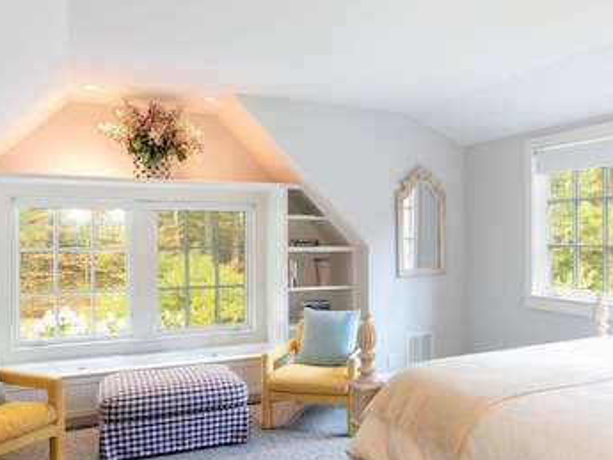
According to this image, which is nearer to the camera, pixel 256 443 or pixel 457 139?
pixel 256 443

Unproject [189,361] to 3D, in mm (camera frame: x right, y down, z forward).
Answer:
(-821, 938, 4230)

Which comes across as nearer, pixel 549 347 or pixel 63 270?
pixel 549 347

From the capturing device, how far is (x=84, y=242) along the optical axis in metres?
4.60

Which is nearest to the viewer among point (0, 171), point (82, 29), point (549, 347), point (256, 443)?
point (549, 347)

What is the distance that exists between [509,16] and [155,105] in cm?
263

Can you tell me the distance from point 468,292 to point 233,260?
207 centimetres

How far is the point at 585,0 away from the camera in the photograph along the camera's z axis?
8.10ft

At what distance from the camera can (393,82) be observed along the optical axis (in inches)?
153

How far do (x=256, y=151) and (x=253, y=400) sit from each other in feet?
6.55

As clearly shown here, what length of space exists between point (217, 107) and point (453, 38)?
7.18ft

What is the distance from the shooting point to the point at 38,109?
4.04 meters

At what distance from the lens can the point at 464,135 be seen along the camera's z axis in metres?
4.84

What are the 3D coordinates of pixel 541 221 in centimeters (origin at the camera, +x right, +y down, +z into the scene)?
(184, -7, 438)

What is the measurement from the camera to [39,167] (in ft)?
14.6

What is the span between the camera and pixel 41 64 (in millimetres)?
3279

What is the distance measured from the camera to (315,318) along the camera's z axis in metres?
4.18

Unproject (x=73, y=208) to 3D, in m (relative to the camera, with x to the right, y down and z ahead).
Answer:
(-1.73, -0.16, 4.57)

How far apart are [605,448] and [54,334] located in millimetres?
4064

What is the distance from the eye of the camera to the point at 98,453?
3467 millimetres

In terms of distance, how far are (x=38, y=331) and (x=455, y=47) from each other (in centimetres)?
356

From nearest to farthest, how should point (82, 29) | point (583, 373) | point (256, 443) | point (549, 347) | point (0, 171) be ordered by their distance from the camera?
point (583, 373), point (549, 347), point (82, 29), point (256, 443), point (0, 171)

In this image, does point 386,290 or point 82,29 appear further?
point 386,290
